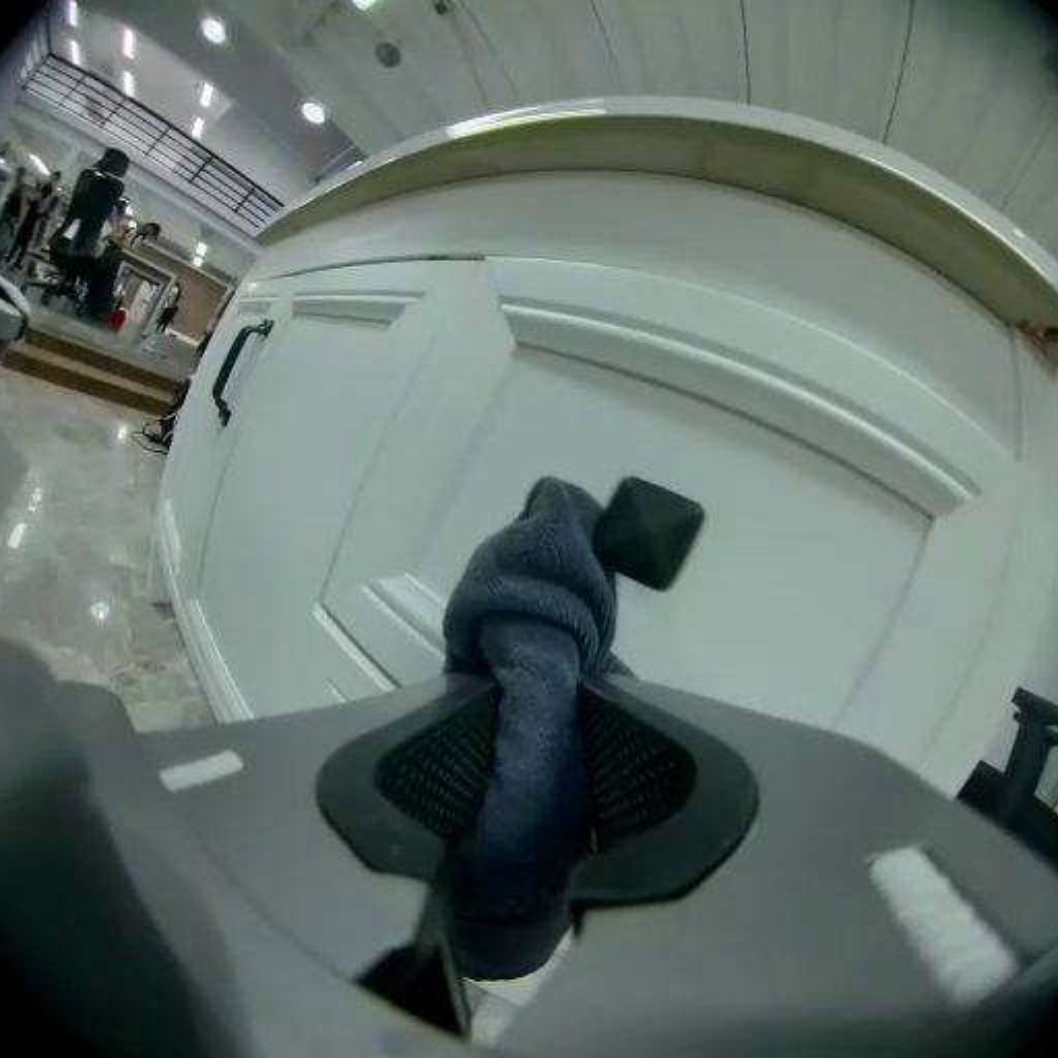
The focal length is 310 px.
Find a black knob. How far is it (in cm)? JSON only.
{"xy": [651, 532], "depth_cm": 8.8}
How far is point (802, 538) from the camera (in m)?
0.083
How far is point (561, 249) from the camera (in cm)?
12.2
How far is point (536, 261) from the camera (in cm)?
12.4
